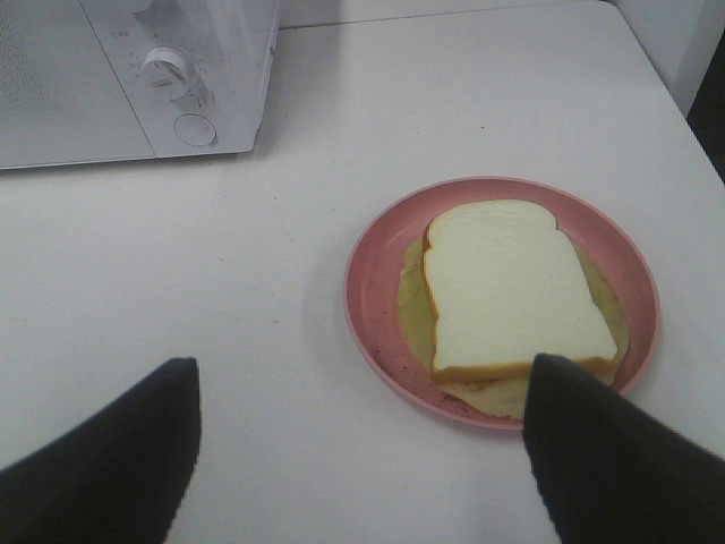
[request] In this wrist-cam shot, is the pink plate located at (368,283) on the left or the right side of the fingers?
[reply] Right
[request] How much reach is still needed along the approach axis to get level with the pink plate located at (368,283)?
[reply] Around 11.4 inches
